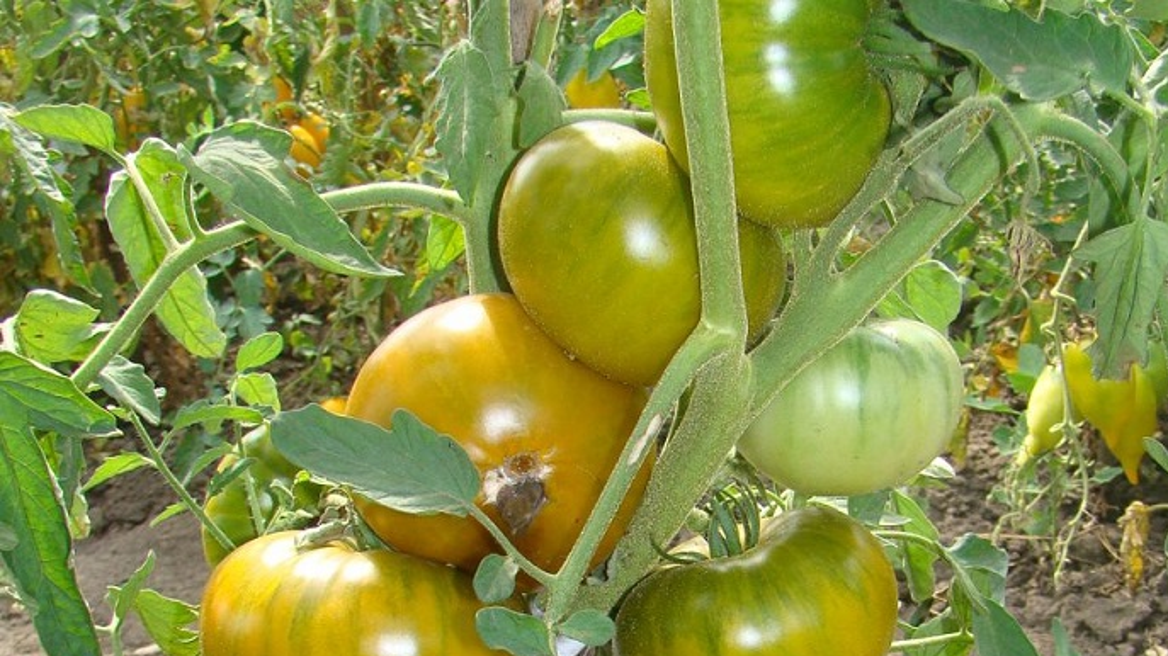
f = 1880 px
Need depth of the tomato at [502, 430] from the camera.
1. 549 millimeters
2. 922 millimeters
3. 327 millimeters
1. 549 millimeters
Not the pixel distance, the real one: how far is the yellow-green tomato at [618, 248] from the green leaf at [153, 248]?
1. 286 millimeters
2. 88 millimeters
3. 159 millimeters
3. 159 millimeters
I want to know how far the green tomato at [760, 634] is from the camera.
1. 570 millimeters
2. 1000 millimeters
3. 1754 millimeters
1. 570 millimeters
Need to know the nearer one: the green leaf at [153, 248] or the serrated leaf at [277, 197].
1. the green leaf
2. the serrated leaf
2. the serrated leaf
